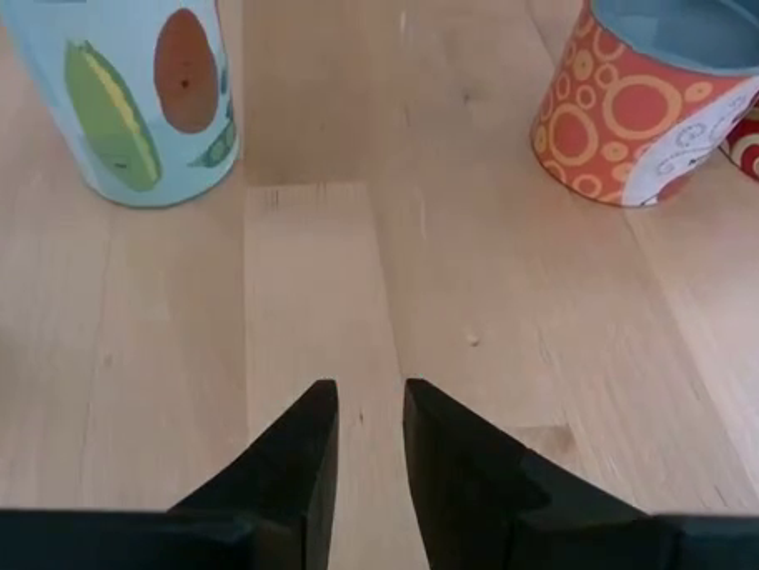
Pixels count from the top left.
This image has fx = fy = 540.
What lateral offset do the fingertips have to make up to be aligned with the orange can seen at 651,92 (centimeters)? 9 to the right
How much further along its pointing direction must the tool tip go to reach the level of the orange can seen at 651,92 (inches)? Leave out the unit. 3
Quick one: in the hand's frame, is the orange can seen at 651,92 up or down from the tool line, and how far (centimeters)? 6 up
